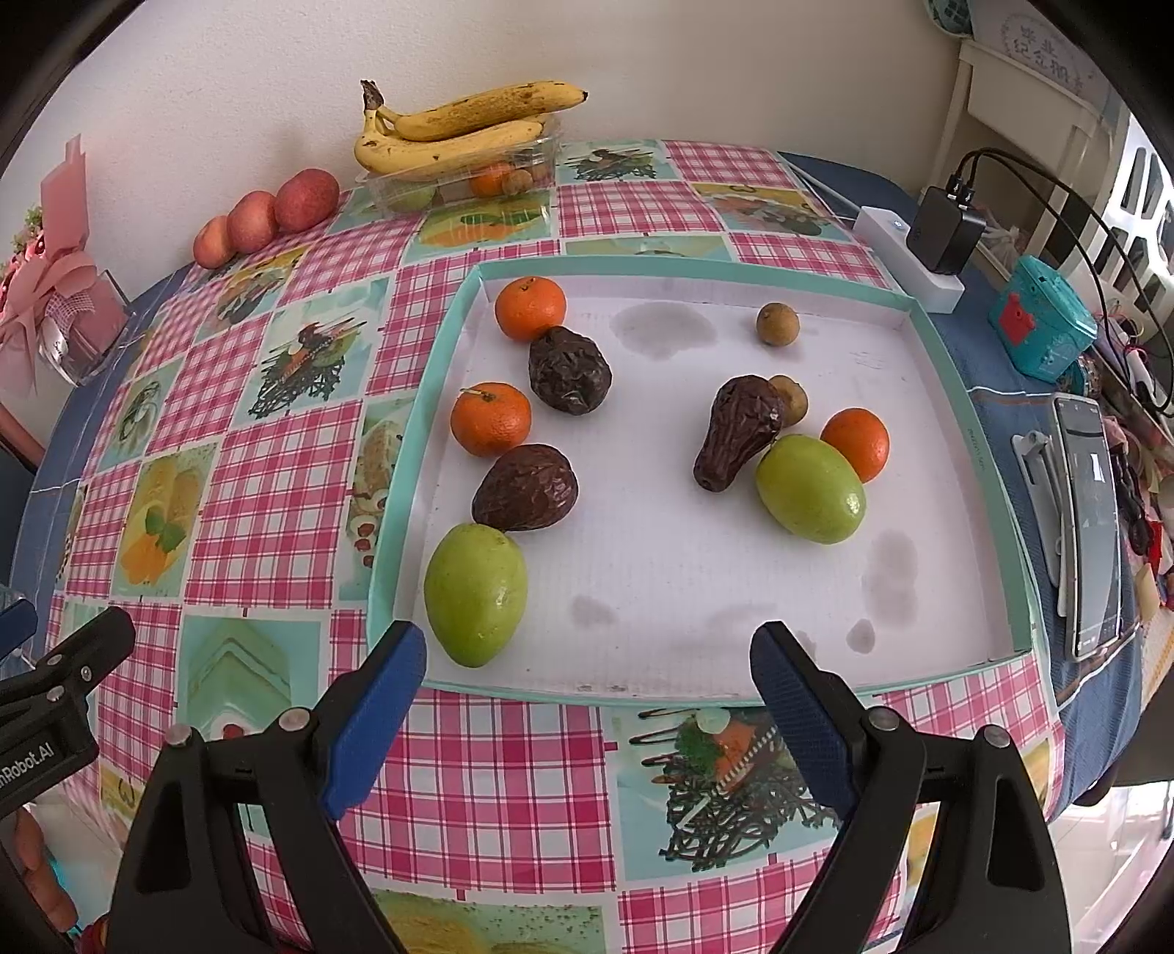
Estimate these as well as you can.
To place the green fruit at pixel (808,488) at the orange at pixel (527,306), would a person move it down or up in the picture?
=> up
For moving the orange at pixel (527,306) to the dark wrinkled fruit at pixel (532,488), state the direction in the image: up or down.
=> down
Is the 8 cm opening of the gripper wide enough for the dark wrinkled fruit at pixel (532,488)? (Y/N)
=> Y
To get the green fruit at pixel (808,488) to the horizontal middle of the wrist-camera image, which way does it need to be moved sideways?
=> left
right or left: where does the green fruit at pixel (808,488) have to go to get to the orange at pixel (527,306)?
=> left
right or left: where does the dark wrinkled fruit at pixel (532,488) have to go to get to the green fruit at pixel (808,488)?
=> right
